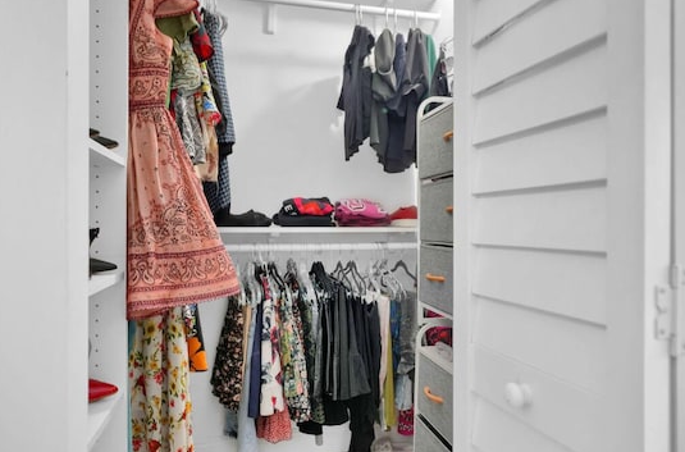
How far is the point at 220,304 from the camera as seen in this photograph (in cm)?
247

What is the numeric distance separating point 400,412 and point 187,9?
2.00 meters

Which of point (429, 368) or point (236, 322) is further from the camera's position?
point (236, 322)

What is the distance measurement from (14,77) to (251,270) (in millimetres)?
1795

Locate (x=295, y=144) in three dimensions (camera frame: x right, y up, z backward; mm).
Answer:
(-260, 451, -2568)

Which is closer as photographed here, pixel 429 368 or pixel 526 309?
pixel 526 309

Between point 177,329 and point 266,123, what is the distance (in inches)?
60.0

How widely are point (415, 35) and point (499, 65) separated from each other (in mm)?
1432

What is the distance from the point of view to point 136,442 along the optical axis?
1.28 metres

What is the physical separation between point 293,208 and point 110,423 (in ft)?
4.53

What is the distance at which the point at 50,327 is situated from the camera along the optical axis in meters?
0.62

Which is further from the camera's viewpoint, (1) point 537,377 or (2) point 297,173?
(2) point 297,173

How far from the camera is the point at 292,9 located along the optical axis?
2.54m

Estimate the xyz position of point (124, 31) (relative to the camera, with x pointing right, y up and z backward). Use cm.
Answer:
(-50, 44, -107)

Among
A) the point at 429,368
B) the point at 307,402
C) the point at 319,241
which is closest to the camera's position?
the point at 429,368

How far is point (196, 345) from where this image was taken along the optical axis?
1.57 metres

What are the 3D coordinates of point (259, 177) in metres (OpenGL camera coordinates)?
(-0.45, 0.26, -2.52)

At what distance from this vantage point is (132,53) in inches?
45.4

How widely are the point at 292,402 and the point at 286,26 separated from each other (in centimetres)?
194

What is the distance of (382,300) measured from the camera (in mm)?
2299

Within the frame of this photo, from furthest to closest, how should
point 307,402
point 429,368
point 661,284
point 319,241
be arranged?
point 319,241 → point 307,402 → point 429,368 → point 661,284

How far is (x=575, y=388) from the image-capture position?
72 centimetres

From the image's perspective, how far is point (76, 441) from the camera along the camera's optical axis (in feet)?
2.27
